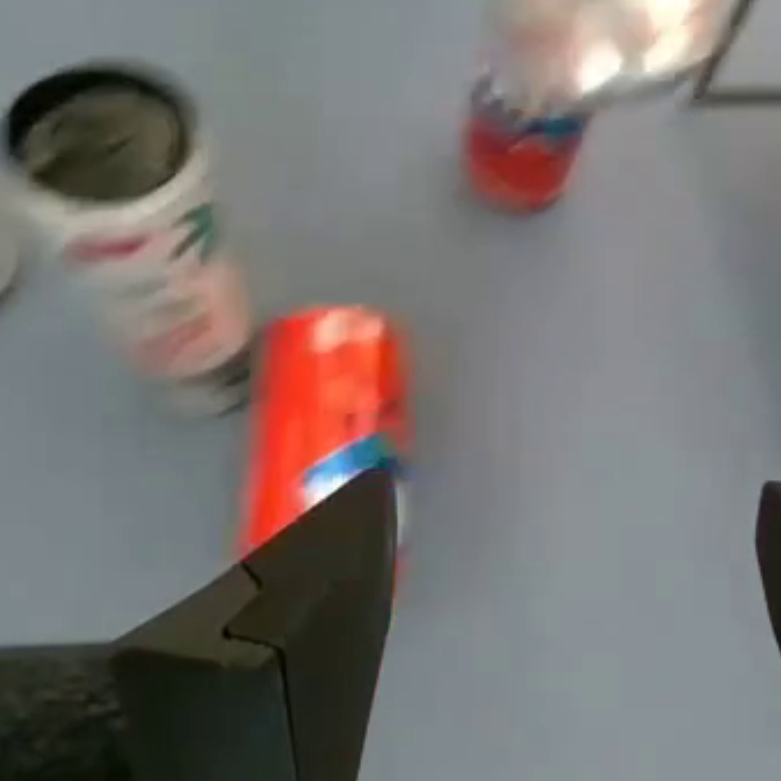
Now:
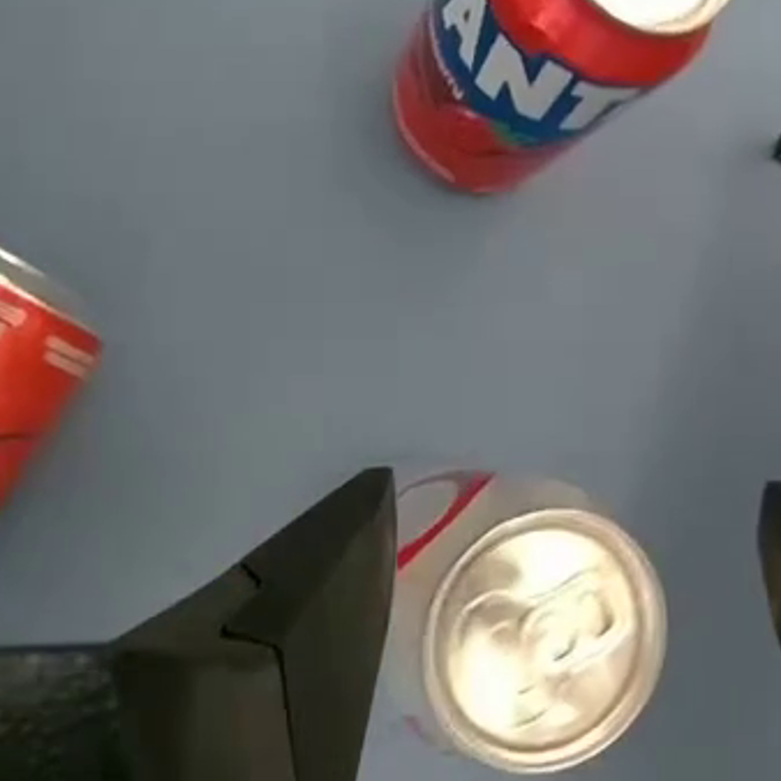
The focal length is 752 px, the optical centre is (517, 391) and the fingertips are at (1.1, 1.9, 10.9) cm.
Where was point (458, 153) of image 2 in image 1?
[524, 175]
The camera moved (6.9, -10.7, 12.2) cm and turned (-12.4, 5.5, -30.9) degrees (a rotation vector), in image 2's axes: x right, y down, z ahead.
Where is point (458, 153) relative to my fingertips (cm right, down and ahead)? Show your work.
Same point in image 1: (524, 175)
Lens distortion: small
Without the rotation = (524, 175) rotated by (12.4, -5.5, 30.9) degrees = (617, 12)
Parallax in x = 617 − 458 = 159 px
Pixels from centre = 617 − 517 = 100 px
Depth = (focal length × move right − pixels from centre × move ahead) / parallax = (752 × 6.9 − 100 × 12.2) / 159 = (5188.8 − 1220) / 159 = 3968.8 / 159 = 25.0 cm
Right of the camera = (x − centre x) × depth / focal length = (458 − 517) × 25.0 / 752 = -2.0 cm
Down from the camera = (y − centre y) × depth / focal length = (153 − 391) × 25.0 / 752 = -7.9 cm
From the fingertips = (right, down, depth) − fingertips = (-2.0, -7.9, 25.0) − (1.1, 1.9, 10.9) = (-3.1, -9.8, 14.1) cm
Would closing now pinch that exact spot? no
